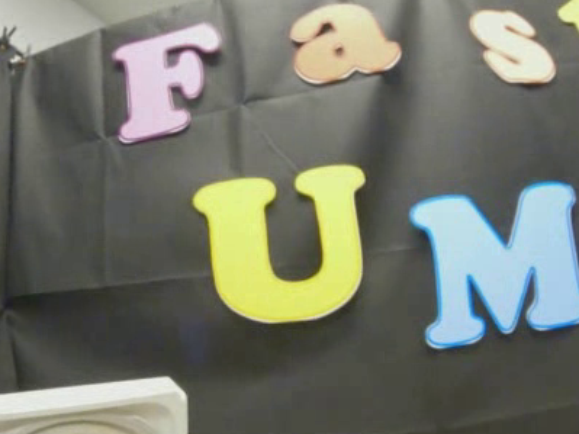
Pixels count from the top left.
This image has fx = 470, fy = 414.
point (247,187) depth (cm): 98.1
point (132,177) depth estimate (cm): 105.9
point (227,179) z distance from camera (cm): 101.1
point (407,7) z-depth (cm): 103.8
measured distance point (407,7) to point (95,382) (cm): 126.9
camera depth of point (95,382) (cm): 91.1
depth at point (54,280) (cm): 100.8
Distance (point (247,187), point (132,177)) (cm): 29.5
